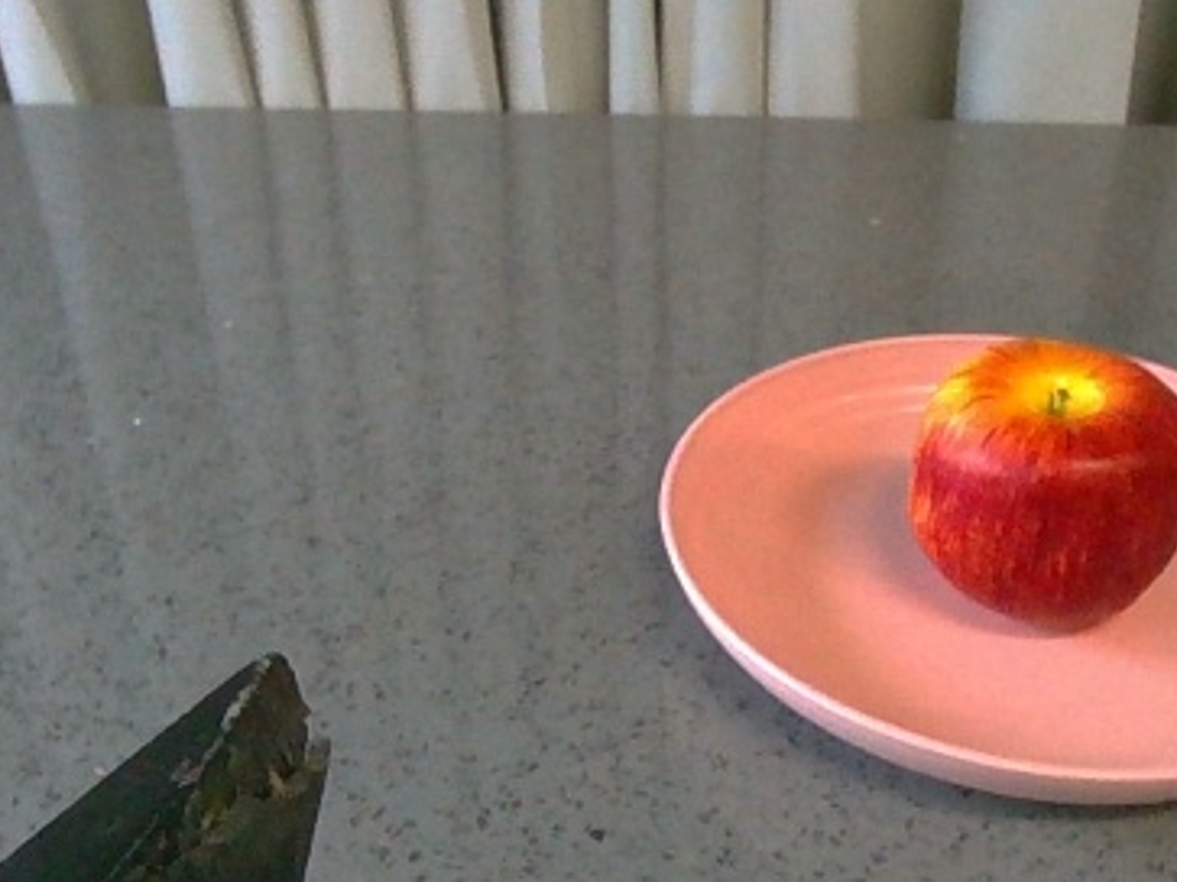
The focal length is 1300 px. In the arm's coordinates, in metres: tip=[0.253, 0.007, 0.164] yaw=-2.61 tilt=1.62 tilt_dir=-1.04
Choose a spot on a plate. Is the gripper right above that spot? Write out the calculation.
Plate: pixel (805, 549)
Spot straight below the gripper: below the image
Error right in the image ≈ 0.023 m
Error up in the image ≈ 0.226 m
Image right, in the arm's axes = (cos(yaw), sin(yaw)) = (cos(-2.61), sin(-2.61)) = (-0.862, -0.507)
Image up, in the arm's axes = (-sin(yaw), cos(yaw)) = (0.507, -0.862)
Move = error right × image right + error up × image up = 0.023 × (-0.862, -0.507) + 0.226 × (0.507, -0.862) = (0.095, -0.206) m
Goal = tip + move = (0.253, 0.007) + (0.095, -0.206) = (0.348, -0.199) m
Distance to move = √(0.095² + (-0.206)²) = 0.227 m
Lined up (within 0.02 m)? 0.227 ≥ 0.02, so no
